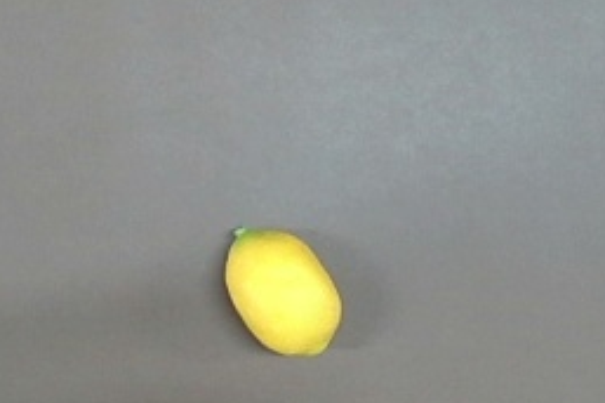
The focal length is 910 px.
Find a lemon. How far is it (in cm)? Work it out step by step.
Location: (288, 302)
Edges: (283, 232), (283, 354)
Apparent size = 354 - 232 = 122 px
Real size: about 7.8 cm
Depth = focal length * real size / apparent size = 910 * 7.8 / 122 = 58.2 cm
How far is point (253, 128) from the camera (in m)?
0.600
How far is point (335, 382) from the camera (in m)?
0.618
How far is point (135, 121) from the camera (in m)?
0.598
